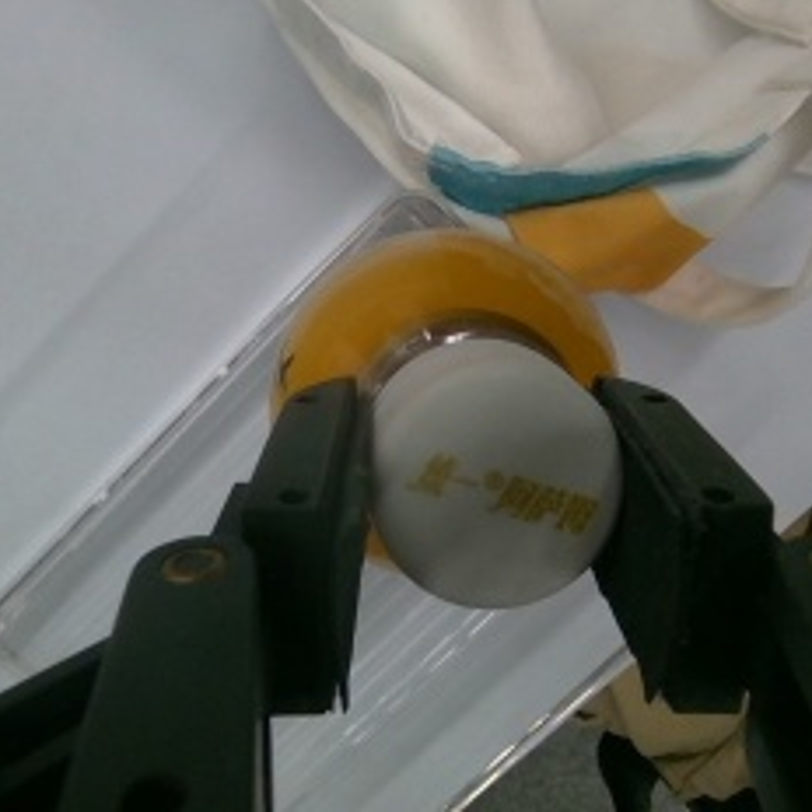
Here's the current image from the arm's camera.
the white cap width estimate = 2.9 cm
